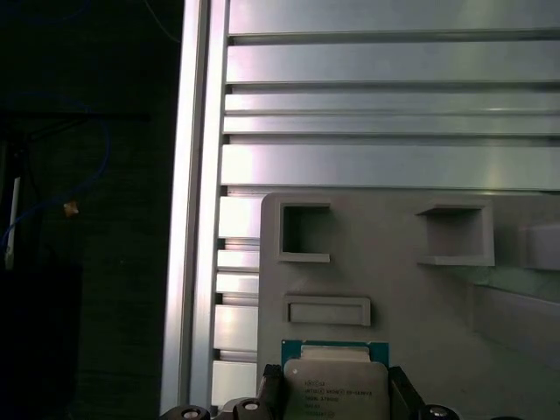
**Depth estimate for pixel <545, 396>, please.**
22.1 cm.

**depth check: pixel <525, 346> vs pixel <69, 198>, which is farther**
Pixel <69, 198>.

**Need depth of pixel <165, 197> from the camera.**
105.5 cm.

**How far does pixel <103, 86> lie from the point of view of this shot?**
110.6 cm.

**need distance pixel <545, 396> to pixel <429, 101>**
21.1 cm.

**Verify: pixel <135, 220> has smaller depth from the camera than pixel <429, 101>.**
Nope.

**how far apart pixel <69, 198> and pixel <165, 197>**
31.2 cm.

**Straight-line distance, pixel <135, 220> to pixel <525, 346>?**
105.1 cm.

